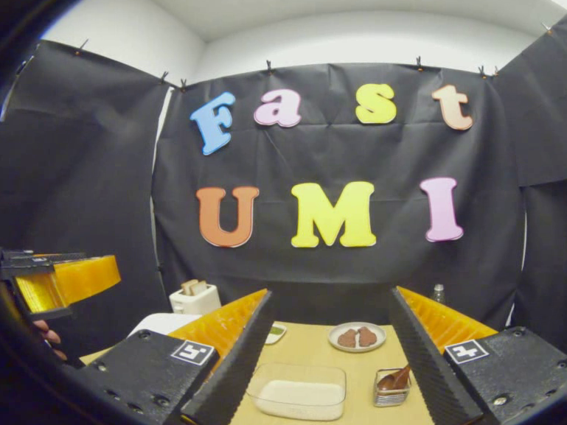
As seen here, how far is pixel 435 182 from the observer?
0.88m

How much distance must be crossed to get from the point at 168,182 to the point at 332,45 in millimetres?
1416

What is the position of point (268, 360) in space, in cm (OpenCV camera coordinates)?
(-7.5, 52.5, 61.0)

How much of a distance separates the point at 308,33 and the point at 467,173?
1.58m

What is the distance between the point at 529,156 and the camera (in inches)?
24.79

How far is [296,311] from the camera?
966 mm

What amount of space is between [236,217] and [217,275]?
329mm

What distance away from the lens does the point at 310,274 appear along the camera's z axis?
97.8 centimetres

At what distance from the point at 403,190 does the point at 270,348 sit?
0.90 m

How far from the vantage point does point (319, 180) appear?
3.397 ft

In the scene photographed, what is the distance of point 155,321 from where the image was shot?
1.691 feet

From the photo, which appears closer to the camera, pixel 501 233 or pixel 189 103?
pixel 501 233

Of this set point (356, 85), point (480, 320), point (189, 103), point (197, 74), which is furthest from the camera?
point (197, 74)

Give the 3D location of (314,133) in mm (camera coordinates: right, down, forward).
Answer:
(136, -421, 1057)

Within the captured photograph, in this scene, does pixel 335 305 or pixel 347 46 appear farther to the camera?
pixel 347 46

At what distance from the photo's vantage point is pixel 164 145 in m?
1.15

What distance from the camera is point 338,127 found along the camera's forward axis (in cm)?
104.0

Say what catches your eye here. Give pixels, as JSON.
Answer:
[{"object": "chopstick holder", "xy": [392, 389]}]
